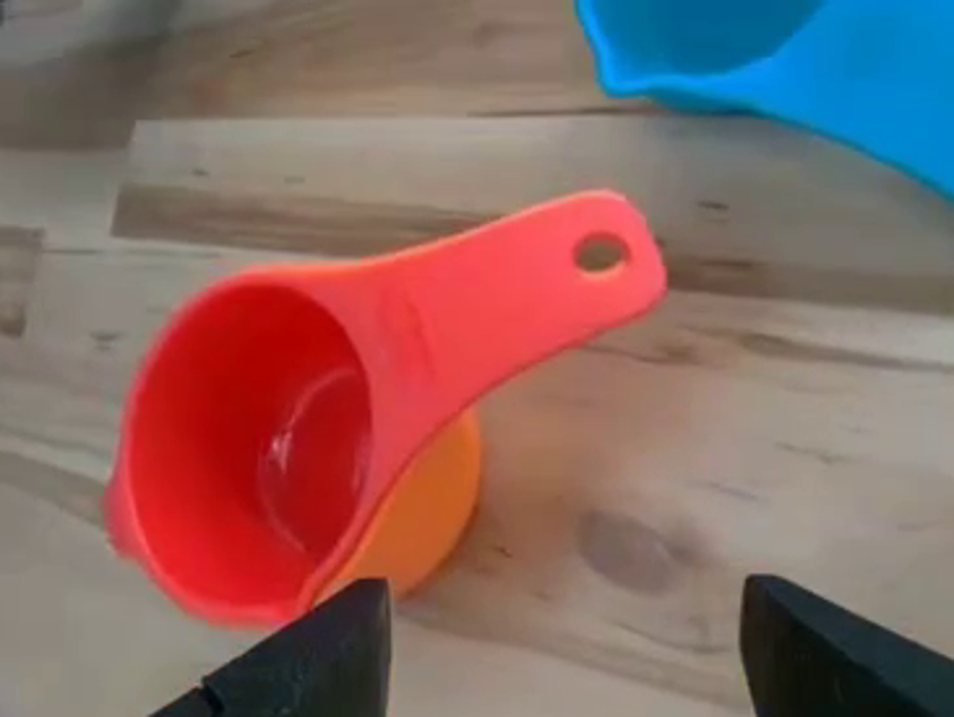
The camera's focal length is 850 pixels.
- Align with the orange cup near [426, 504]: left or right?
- Left.
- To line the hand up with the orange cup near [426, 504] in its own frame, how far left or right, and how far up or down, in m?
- Left by 0.027 m; down by 0.024 m.
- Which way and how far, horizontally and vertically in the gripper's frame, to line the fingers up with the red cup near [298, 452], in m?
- Left by 0.066 m; down by 0.024 m.
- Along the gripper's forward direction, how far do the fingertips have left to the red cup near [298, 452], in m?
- 0.128 m.
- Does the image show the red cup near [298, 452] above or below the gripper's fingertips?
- Above.
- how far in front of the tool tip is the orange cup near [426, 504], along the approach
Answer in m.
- 0.091 m.
